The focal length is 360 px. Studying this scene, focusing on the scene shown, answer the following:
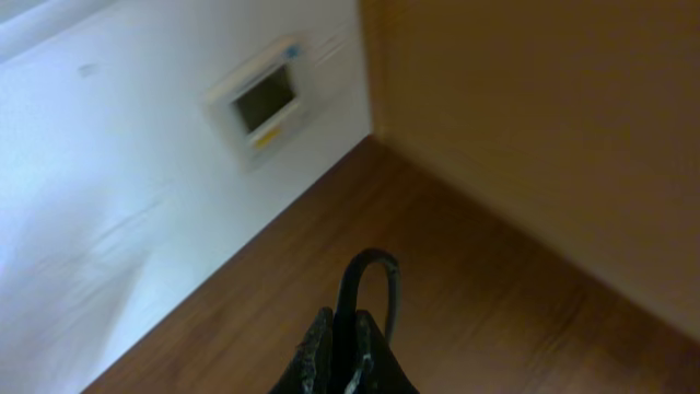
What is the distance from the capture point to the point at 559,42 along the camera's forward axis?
324 millimetres

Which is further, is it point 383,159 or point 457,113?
point 383,159

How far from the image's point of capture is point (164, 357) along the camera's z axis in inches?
18.94

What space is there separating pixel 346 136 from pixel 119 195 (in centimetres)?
35.1

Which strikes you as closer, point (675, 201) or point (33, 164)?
point (33, 164)

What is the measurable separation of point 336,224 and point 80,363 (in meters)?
0.378

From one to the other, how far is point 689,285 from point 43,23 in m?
0.647

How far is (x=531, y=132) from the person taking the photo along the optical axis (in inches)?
16.29

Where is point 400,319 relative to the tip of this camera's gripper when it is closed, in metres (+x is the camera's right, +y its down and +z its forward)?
(0.073, 0.130, 0.381)

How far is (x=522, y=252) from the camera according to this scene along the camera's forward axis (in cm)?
50.7

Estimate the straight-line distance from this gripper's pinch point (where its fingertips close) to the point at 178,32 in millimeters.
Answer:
310

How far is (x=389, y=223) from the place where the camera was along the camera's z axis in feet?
1.818

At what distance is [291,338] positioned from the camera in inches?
18.79

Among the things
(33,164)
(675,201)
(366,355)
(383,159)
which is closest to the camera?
(366,355)

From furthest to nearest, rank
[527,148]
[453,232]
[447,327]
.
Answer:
[453,232], [447,327], [527,148]

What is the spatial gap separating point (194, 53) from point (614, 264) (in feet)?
1.791

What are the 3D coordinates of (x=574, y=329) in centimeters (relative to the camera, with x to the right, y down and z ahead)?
(28.9, 17.0, 44.5)

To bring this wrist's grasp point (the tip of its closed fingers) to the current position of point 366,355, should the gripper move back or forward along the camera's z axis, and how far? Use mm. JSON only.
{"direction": "back", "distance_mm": 28}

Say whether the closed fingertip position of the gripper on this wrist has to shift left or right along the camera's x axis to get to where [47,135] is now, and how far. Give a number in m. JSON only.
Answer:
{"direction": "left", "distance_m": 0.234}

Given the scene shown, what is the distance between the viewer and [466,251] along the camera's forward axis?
1.696ft

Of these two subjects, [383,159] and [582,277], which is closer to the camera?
[582,277]

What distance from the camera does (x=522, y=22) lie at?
337 mm

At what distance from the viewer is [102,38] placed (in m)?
0.266

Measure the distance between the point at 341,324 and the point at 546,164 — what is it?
424 mm

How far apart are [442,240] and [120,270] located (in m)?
0.423

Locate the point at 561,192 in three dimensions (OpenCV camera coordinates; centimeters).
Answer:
(26.7, -0.5, 43.8)

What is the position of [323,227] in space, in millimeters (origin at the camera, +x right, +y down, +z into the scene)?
(-37, 50, 564)
